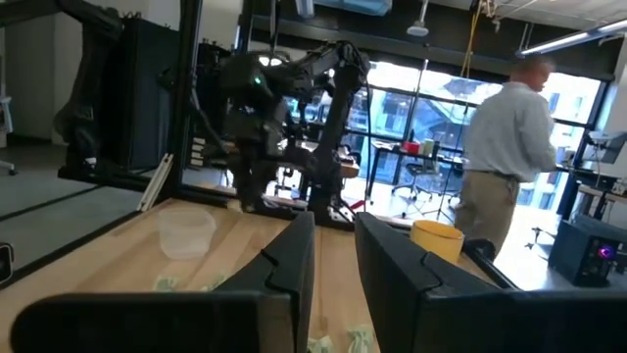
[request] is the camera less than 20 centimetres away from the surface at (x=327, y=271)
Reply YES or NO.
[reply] NO
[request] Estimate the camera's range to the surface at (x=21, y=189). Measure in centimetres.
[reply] 267 centimetres
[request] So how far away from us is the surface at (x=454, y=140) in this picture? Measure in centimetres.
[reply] 439 centimetres
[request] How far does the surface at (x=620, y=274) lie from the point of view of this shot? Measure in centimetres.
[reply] 305 centimetres
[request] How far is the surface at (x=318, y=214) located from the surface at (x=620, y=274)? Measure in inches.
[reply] 151 inches
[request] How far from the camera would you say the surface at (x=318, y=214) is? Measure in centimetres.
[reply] 77 centimetres
